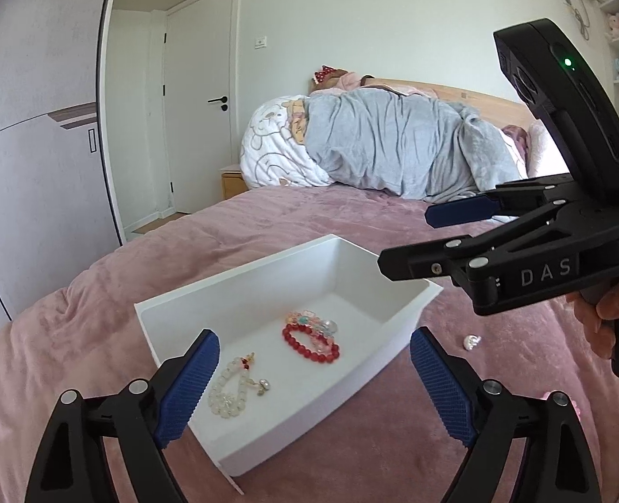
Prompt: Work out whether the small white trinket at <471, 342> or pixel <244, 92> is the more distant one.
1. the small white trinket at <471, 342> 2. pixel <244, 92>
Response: 2

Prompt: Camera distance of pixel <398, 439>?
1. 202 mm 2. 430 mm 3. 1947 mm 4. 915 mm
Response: 1

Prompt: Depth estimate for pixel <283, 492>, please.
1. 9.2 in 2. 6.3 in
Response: 2

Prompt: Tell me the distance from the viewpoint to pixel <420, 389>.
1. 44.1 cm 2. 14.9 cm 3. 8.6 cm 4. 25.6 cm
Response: 4

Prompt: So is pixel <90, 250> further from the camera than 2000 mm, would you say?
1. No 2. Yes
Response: 1

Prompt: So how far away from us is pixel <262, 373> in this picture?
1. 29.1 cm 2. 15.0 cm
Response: 1

